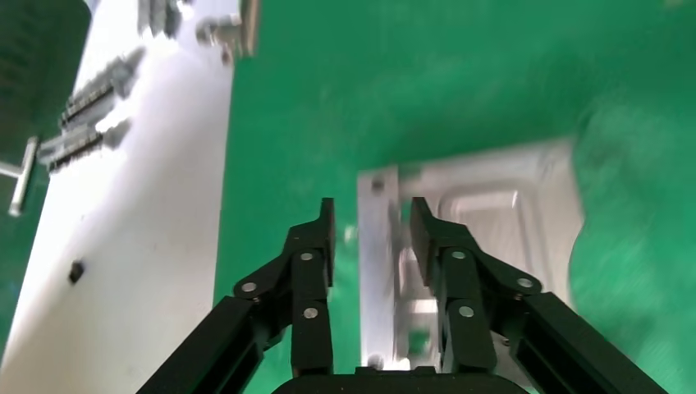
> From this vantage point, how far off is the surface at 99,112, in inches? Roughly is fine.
22 in.
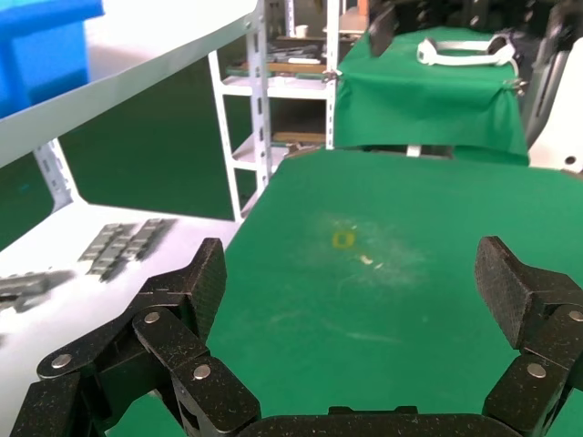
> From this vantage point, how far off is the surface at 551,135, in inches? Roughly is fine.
85 in.
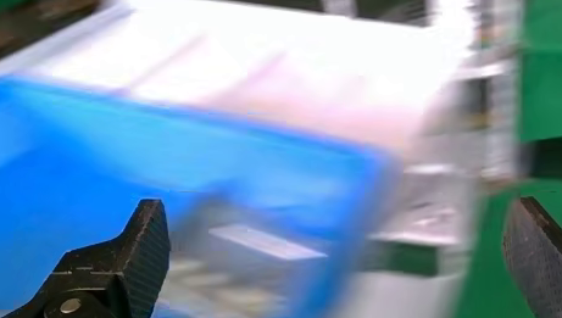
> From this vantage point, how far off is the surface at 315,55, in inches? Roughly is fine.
28 in.
